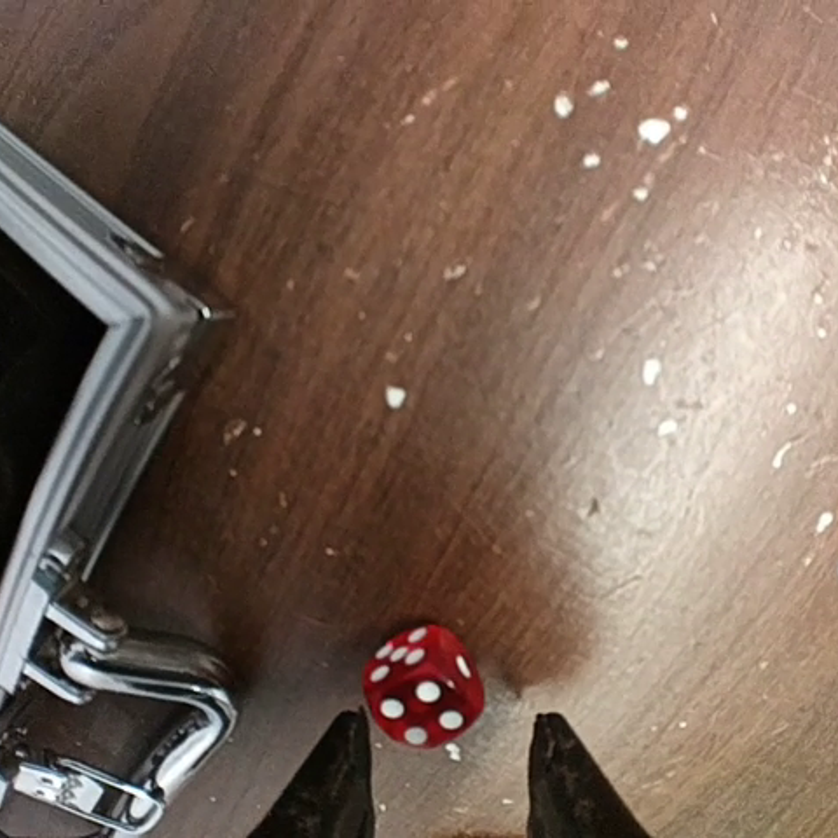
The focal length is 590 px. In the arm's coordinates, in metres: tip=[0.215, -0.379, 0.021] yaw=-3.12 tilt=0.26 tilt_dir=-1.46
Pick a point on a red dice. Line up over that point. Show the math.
Red dice: at (425, 693)
Where the gripper would land: (448, 741)
Error right in the picture ≈ -0.004 m
Error up in the picture ≈ 0.011 m
Picture right, in the arm's axes = (cos(yaw), sin(yaw)) = (cos(-3.12), sin(-3.12)) = (-1.000, -0.022)
Picture up, in the arm's axes = (-sin(yaw), cos(yaw)) = (0.022, -1.000)
Move = error right * picture right + error up * picture up = -0.004 * (-1.000, -0.022) + 0.011 * (0.022, -1.000) = (0.004, -0.011) m
Target = tip + move = (0.215, -0.379) + (0.004, -0.011) = (0.219, -0.390) m
Length of the move = sqrt(0.004^2 + (-0.011)^2) = 0.012 m
Lined up to begin with (within 0.02 m)? 0.012 < 0.02, so yes
